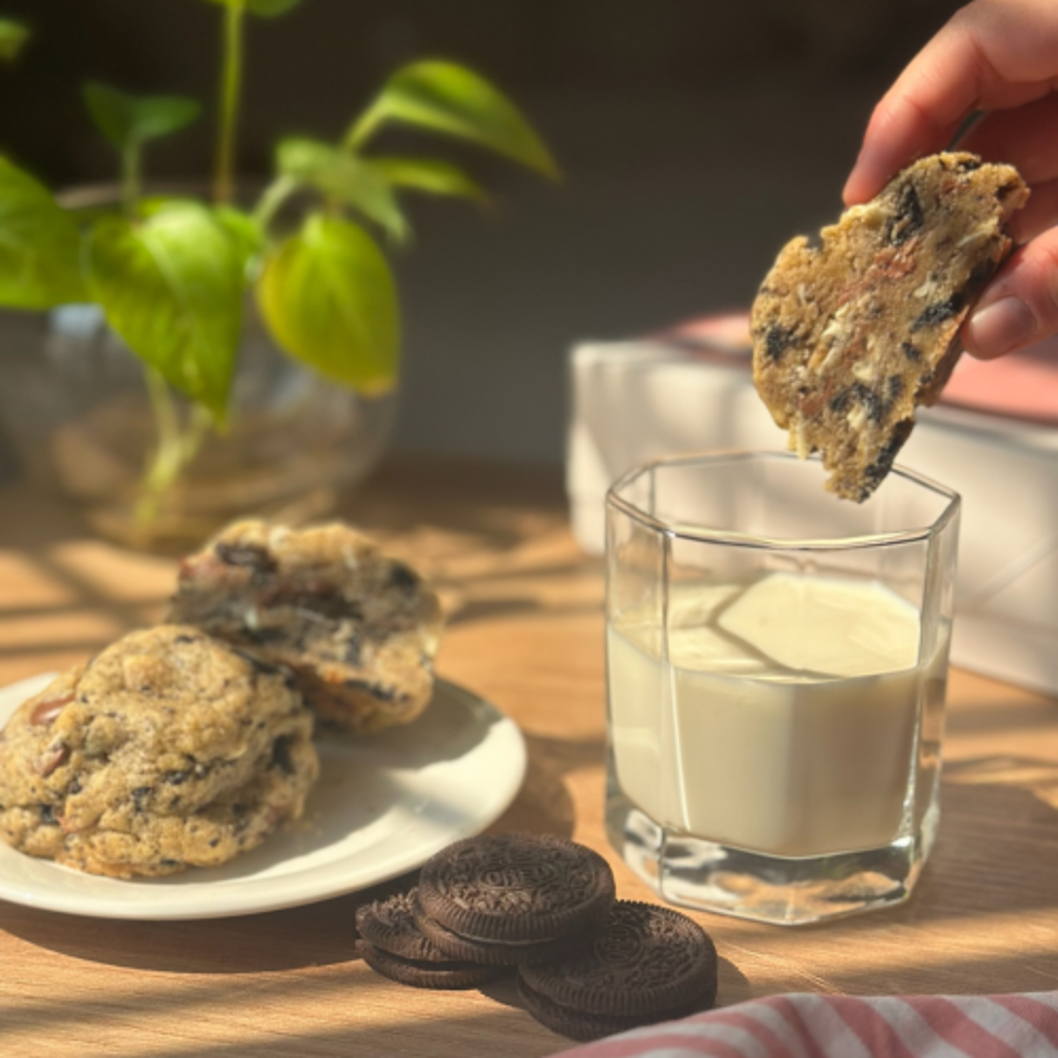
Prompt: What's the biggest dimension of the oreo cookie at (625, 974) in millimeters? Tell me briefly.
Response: Somewhere around 44 millimetres.

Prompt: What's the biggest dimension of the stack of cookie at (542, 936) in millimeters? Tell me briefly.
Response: Somewhere around 82 millimetres.

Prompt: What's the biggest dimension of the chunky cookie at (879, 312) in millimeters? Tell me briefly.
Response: Somewhere around 81 millimetres.

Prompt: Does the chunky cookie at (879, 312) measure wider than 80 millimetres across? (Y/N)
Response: N

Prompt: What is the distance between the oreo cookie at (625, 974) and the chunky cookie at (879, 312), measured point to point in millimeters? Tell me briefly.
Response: 165 millimetres or so.

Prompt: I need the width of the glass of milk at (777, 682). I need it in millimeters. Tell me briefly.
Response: Probably around 85 millimetres.

